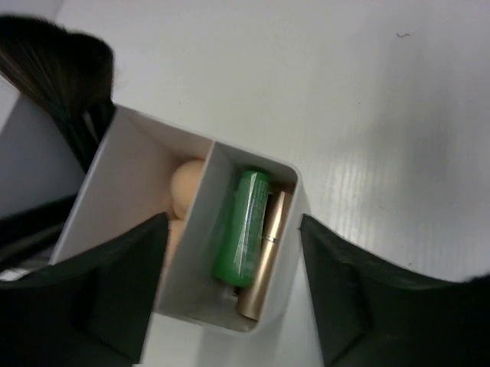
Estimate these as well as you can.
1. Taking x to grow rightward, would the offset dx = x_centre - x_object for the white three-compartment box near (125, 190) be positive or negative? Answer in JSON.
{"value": "positive"}
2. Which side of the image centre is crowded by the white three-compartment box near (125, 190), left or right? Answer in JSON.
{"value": "left"}
